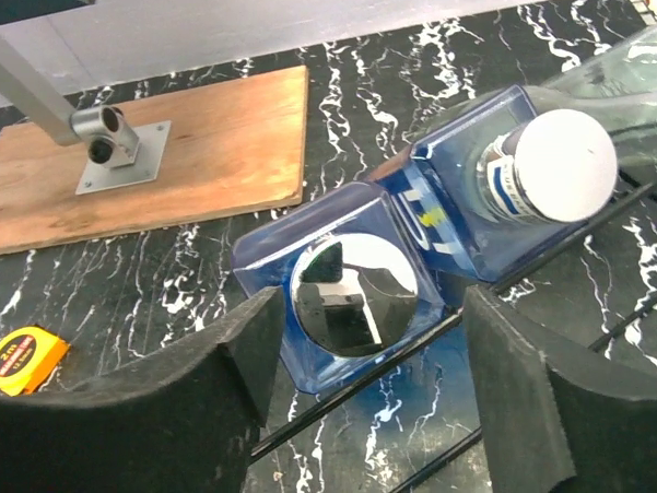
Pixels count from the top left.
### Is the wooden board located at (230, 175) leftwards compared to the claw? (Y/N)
Y

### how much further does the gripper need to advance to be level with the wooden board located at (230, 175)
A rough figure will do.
30 cm

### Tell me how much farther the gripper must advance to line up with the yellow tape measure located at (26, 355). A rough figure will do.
11 cm

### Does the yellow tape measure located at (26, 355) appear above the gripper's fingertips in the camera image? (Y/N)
N

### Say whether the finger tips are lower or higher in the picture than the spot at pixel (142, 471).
higher

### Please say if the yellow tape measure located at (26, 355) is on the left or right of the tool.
left

